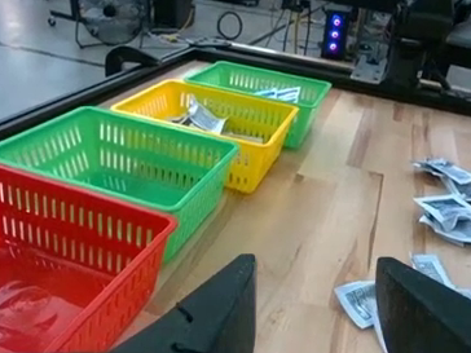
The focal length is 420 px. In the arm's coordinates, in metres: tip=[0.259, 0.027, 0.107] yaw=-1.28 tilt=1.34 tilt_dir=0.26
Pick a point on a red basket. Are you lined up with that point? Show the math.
Red basket: pixel (12, 259)
Spot straight below the gripper: below the picture
Gap right in the picture ≈ -0.179 m
Gap up in the picture ≈ 0.134 m
Picture right, in the arm's axes = (cos(yaw), sin(yaw)) = (cos(-1.28), sin(-1.28)) = (0.287, -0.958)
Picture up, in the arm's axes = (-sin(yaw), cos(yaw)) = (0.958, 0.287)
Move = gap right × picture right + gap up × picture up = -0.179 × (0.287, -0.958) + 0.134 × (0.958, 0.287) = (0.077, 0.210) m
New position = tip + move = (0.259, 0.027) + (0.077, 0.210) = (0.336, 0.237) m
Length of the move = √(0.077² + 0.210²) = 0.224 m
Lined up (within 0.02 m)? 0.224 ≥ 0.02, so no
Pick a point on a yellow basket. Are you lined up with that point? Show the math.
Yellow basket: pixel (259, 118)
Spot straight below the gripper: below the picture
Gap right in the picture ≈ -0.022 m
Gap up in the picture ≈ 0.356 m
Picture right, in the arm's axes = (cos(yaw), sin(yaw)) = (cos(-1.28), sin(-1.28)) = (0.287, -0.958)
Picture up, in the arm's axes = (-sin(yaw), cos(yaw)) = (0.958, 0.287)
Move = gap right × picture right + gap up × picture up = -0.022 × (0.287, -0.958) + 0.356 × (0.958, 0.287) = (0.335, 0.123) m
New position = tip + move = (0.259, 0.027) + (0.335, 0.123) = (0.594, 0.150) m
Length of the move = √(0.335² + 0.123²) = 0.357 m
Lined up (within 0.02 m)? 0.357 ≥ 0.02, so no
